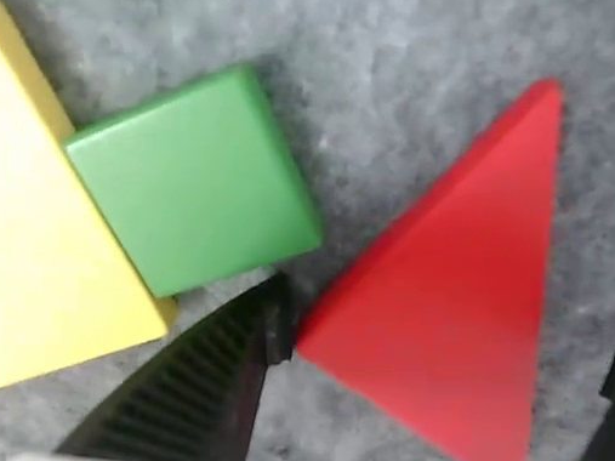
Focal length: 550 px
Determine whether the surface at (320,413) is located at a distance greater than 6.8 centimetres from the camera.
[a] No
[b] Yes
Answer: b
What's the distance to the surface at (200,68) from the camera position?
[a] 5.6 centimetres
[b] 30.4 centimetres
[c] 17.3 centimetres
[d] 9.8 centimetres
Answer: d
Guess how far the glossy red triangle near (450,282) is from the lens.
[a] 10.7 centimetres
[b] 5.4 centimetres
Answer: a
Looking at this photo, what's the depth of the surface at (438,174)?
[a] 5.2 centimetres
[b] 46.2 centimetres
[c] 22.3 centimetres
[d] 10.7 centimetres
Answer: d
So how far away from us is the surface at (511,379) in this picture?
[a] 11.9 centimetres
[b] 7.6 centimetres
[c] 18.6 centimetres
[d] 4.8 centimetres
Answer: a
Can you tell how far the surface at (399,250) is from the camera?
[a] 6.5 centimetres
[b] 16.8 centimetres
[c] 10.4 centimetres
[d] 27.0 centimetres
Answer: c
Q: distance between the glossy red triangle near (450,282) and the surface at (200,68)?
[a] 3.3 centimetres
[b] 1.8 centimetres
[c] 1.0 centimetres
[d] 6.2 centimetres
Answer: d
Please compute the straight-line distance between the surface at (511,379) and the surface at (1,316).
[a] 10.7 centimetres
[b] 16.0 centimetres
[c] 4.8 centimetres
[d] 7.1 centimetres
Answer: a
